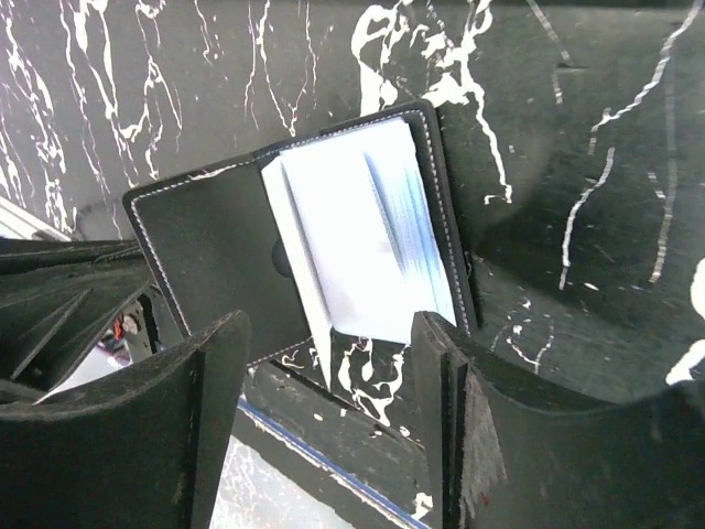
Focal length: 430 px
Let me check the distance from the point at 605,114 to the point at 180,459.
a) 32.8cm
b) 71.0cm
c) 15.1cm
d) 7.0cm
c) 15.1cm
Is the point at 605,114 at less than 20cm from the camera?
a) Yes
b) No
a) Yes
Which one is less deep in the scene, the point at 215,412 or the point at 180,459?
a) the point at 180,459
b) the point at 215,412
a) the point at 180,459
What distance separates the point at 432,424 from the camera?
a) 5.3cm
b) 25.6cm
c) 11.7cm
c) 11.7cm
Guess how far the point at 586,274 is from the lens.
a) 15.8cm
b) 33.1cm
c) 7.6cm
a) 15.8cm
